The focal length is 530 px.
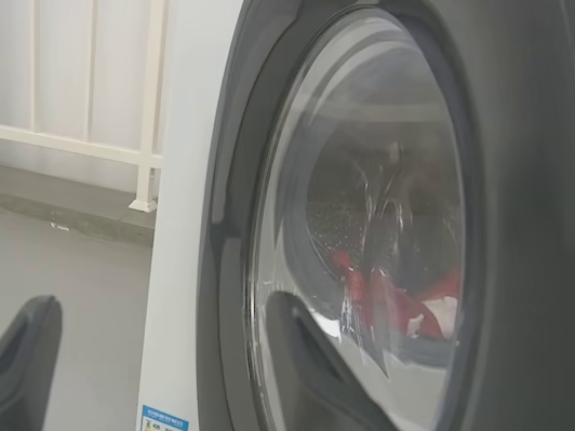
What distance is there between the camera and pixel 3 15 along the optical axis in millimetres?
1360

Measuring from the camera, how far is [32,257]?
1.28m

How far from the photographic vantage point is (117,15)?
4.320 feet

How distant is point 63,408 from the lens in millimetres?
800

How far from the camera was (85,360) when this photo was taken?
0.93 metres

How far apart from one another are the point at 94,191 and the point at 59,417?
959 millimetres

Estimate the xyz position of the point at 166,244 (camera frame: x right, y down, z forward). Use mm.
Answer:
(-133, 34, 575)

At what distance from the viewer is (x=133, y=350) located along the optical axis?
988 mm

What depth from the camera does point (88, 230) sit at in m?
1.49

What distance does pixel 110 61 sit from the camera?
4.487ft

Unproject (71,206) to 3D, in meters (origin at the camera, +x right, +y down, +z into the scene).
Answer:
(-0.641, -0.025, 1.491)

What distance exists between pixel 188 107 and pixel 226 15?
3.72 inches

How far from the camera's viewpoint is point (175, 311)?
605 millimetres

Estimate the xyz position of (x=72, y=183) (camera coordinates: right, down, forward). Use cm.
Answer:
(-69.9, -10.7, 163.5)
